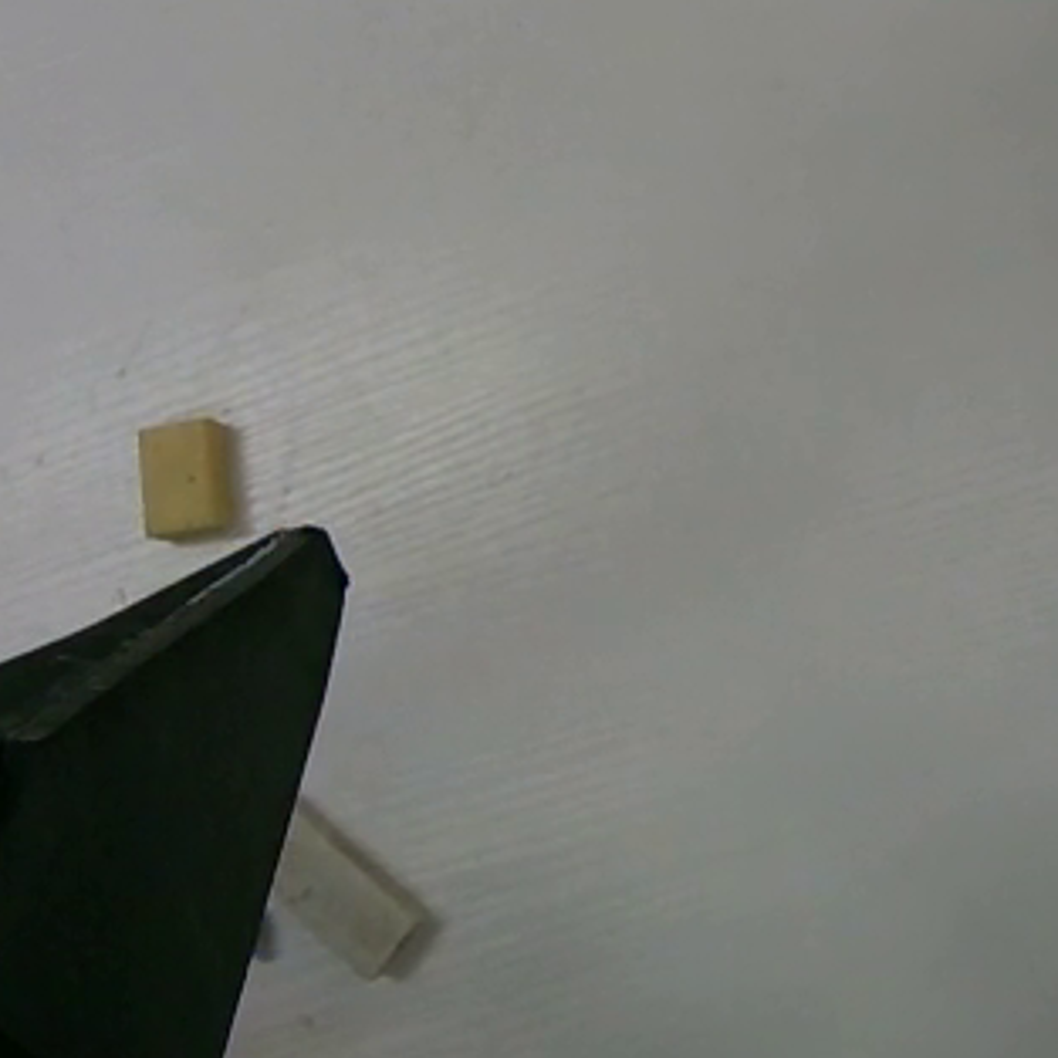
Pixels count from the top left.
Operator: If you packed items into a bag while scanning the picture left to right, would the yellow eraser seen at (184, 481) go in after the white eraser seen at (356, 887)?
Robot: No.
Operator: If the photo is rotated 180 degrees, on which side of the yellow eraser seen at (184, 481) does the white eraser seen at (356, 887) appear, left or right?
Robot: Left.
